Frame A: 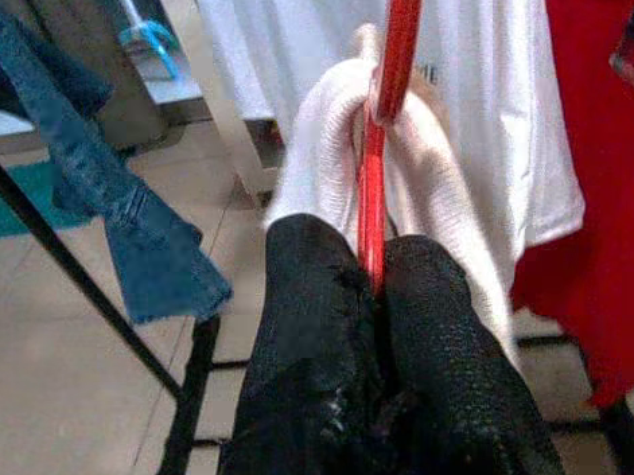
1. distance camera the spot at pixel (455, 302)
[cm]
7.4
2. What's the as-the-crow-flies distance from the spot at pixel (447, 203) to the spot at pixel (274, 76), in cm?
48.5
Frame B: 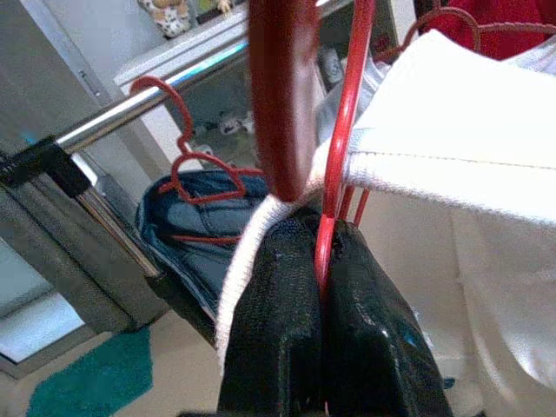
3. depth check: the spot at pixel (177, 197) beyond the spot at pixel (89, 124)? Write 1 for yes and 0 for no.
1
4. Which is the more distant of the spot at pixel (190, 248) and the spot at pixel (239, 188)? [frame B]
spot at pixel (190, 248)
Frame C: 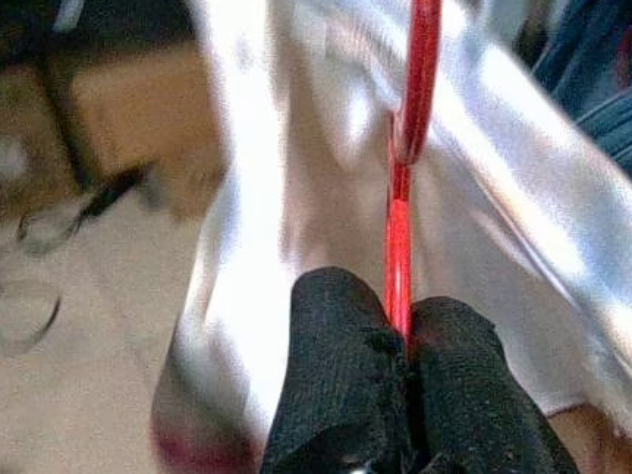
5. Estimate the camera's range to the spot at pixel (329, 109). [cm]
15.0
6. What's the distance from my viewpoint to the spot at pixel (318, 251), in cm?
14.7
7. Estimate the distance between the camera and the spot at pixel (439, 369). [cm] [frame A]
6.3
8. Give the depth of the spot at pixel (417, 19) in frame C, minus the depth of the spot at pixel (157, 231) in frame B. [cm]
-35.2
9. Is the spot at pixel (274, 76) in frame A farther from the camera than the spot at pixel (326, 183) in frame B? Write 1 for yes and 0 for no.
1
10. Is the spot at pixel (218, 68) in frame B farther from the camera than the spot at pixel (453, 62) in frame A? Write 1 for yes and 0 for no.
0
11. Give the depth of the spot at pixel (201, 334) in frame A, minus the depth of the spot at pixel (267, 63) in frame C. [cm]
89.9
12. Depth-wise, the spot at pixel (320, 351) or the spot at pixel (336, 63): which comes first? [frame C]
spot at pixel (320, 351)
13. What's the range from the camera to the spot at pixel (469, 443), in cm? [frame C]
6.0
